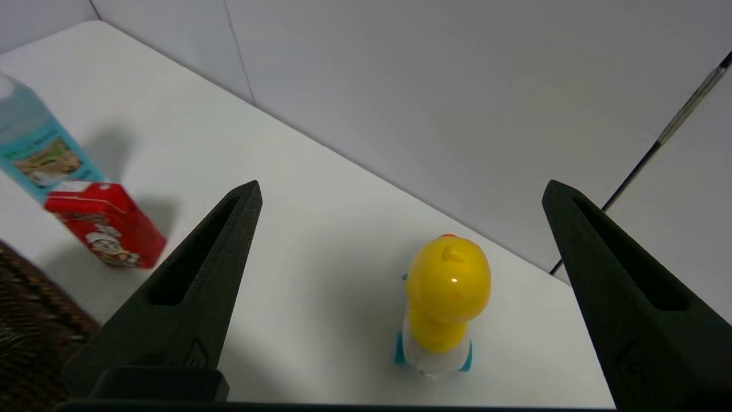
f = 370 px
| deeper of pixel (401, 44) and pixel (250, 65) | pixel (250, 65) |
| camera-to-pixel (391, 49) distance | 303 mm |
| estimated depth of pixel (522, 206) | 323 mm |
| larger camera distance pixel (705, 251) or pixel (486, 197) | pixel (486, 197) |
| estimated 3D distance, pixel (522, 206) to pixel (401, 44) | 170 mm |
| pixel (0, 178) distance from viewpoint | 407 mm |
| direct distance pixel (705, 251)–pixel (486, 197) | 157 mm |
| pixel (250, 65) ↔ pixel (391, 49) distance | 211 mm |
